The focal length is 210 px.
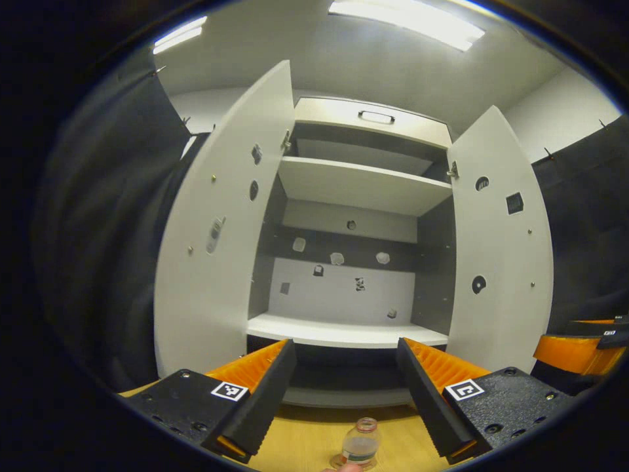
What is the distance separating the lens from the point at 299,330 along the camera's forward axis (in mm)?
456

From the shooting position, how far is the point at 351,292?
0.659m

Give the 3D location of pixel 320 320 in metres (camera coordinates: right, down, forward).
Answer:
(0.011, 0.299, 0.610)

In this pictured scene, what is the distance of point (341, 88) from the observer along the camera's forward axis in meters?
1.424

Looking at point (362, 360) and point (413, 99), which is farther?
point (413, 99)

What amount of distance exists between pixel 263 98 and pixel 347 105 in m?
0.360

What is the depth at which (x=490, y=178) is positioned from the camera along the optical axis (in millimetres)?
307

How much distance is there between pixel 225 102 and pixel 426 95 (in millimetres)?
1758

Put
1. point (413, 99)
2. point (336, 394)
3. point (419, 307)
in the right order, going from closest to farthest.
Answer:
point (336, 394) < point (419, 307) < point (413, 99)

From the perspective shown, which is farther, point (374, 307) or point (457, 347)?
point (374, 307)

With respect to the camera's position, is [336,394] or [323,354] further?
[323,354]

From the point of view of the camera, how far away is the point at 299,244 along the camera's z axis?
687 mm

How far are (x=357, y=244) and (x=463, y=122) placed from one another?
1.924 meters

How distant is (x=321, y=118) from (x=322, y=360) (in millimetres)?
858

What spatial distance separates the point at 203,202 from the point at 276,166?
0.937 ft

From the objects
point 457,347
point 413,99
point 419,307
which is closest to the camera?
point 457,347

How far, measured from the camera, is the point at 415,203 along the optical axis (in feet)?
1.900

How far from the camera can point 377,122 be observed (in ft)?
1.657

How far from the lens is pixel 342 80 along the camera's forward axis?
132.8 centimetres

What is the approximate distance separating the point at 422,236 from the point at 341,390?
23.74 inches

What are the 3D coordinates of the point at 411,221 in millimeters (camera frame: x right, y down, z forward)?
(341, -61, 686)

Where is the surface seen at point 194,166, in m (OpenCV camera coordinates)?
(-0.138, -0.088, 0.197)

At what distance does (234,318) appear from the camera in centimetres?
33.0
